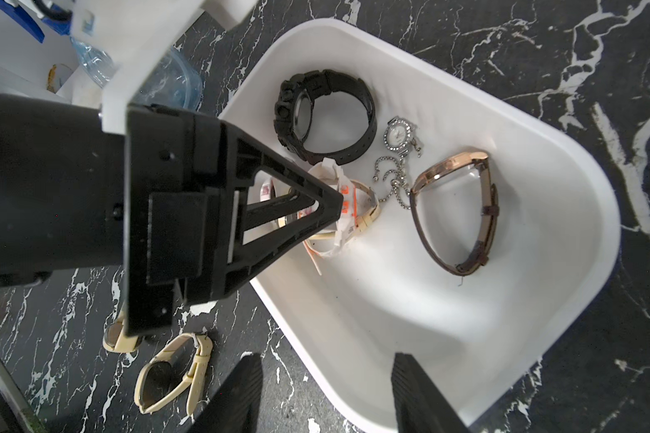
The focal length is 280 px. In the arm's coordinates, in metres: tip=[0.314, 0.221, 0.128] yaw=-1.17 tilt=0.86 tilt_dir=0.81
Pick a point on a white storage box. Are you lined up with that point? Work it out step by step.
White storage box: pixel (567, 164)
Spot straight below the gripper: (400, 334)
Offset right in the picture ≈ 0.095 m
Offset up in the picture ≈ 0.079 m
Picture right, in the arm's axes = (cos(yaw), sin(yaw)) = (cos(-1.17), sin(-1.17)) = (0.390, -0.921)
Picture up, in the arm's axes = (-sin(yaw), cos(yaw)) = (0.921, 0.390)
Move = offset right × picture right + offset up × picture up = 0.095 × (0.390, -0.921) + 0.079 × (0.921, 0.390) = (0.110, -0.057) m
New position = tip + move = (0.314, 0.221) + (0.110, -0.057) = (0.424, 0.164) m
Distance to move = √(0.110² + (-0.057)²) = 0.124 m
Lined up (within 0.02 m)? 0.124 ≥ 0.02, so no
